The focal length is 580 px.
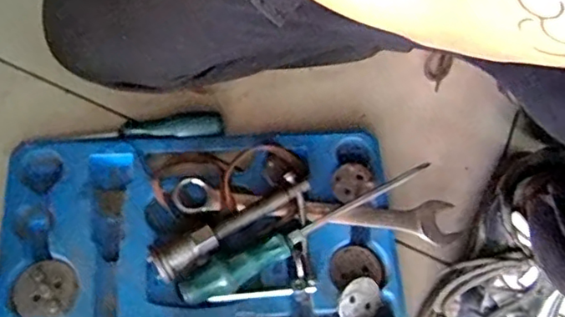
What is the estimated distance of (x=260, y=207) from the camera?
512mm

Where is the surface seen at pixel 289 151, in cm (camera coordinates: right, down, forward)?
(0.7, -0.7, 54.8)

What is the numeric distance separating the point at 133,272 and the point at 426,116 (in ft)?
1.085

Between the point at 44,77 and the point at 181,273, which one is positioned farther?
the point at 44,77

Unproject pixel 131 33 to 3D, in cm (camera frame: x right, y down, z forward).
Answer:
(-12.7, -10.5, 49.0)

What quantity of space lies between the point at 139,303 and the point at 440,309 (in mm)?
251

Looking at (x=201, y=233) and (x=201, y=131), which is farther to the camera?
(x=201, y=131)

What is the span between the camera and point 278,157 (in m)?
0.544

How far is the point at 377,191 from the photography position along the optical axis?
0.525m

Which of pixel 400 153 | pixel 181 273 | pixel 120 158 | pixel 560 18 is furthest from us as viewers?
pixel 400 153

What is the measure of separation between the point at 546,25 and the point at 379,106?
0.382 m

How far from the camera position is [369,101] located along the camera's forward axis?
0.612m

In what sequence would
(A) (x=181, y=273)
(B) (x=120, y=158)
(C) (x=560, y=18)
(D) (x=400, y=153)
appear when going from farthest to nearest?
(D) (x=400, y=153) → (B) (x=120, y=158) → (A) (x=181, y=273) → (C) (x=560, y=18)

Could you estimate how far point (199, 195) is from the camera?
520 mm

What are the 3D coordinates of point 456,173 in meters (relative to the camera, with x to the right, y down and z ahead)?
(0.173, 0.015, 0.579)

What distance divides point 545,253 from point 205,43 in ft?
0.998

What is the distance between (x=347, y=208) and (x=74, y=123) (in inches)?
10.82

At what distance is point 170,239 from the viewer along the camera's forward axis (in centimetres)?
50.8

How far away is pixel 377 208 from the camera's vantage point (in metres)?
0.531

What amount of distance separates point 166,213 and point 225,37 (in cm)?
16.3

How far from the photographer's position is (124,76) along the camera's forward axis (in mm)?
514

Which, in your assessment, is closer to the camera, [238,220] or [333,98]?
[238,220]

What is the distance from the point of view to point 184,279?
1.592ft
